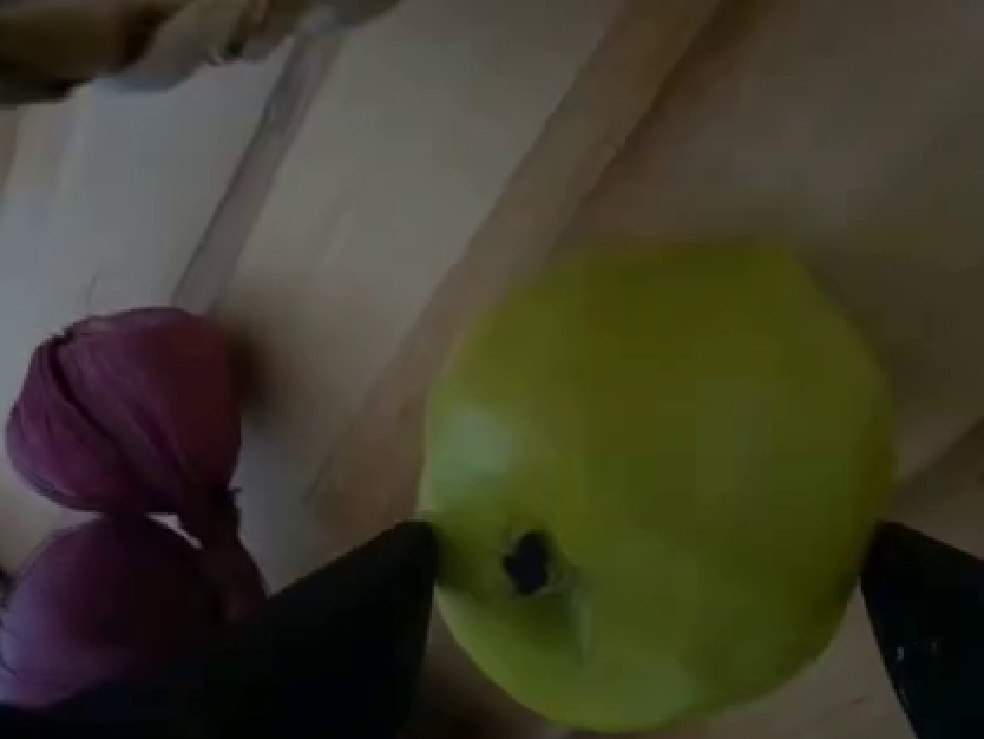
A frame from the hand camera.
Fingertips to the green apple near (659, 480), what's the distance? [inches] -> 0.9
